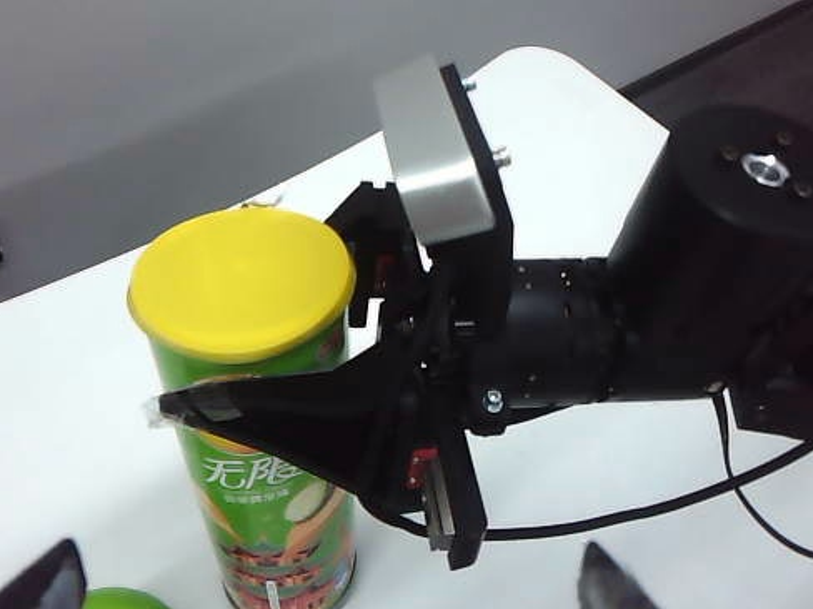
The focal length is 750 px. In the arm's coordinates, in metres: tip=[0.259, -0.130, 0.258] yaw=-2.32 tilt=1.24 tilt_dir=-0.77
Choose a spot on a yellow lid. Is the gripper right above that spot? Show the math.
Yellow lid: pixel (237, 285)
Going straight down, the gripper lands: below the image
Gap right in the image ≈ -0.037 m
Gap up in the image ≈ 0.120 m
Image right, in the arm's axes = (cos(yaw), sin(yaw)) = (cos(-2.32), sin(-2.32)) = (-0.681, -0.732)
Image up, in the arm's axes = (-sin(yaw), cos(yaw)) = (0.732, -0.681)
Move = gap right · image right + gap up · image up = -0.037 · (-0.681, -0.732) + 0.120 · (0.732, -0.681) = (0.113, -0.055) m
Target = tip + move = (0.259, -0.130) + (0.113, -0.055) = (0.372, -0.185) m
Length of the move = √(0.113² + (-0.055)²) = 0.126 m
Lined up (within 0.02 m)? 0.126 ≥ 0.02, so no
